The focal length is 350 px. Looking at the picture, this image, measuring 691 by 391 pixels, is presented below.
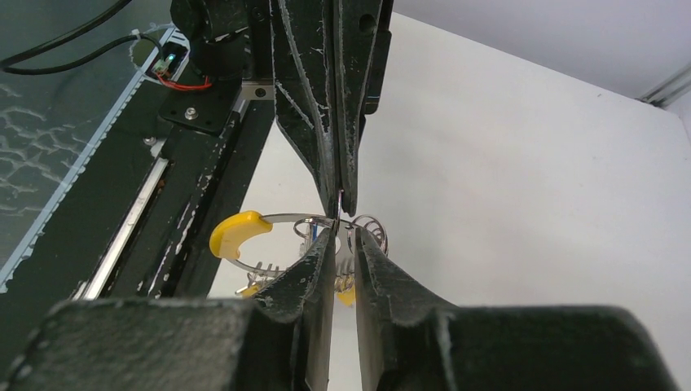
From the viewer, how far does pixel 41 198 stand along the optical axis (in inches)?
12.84

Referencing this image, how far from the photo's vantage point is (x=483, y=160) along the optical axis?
0.488 metres

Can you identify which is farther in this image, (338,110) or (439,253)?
(439,253)

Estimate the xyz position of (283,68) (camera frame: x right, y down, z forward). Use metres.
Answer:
(-0.032, -0.064, 0.175)

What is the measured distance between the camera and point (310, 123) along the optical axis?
0.559ft

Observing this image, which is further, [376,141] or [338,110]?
[376,141]

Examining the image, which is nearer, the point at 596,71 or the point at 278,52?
the point at 278,52

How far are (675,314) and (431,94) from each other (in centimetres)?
43.2

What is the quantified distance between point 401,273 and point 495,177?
430mm

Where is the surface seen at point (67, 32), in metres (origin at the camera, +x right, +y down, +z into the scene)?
(-0.333, -0.193, 0.410)

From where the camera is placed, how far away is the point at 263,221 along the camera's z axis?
16.7 centimetres

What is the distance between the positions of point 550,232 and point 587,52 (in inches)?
16.42

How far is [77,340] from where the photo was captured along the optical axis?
3.1 cm

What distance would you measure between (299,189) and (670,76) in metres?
0.759

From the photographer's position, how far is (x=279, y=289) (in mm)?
84

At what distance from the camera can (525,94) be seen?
1.892ft

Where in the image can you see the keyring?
(280, 217)

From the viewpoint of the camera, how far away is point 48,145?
0.349 m
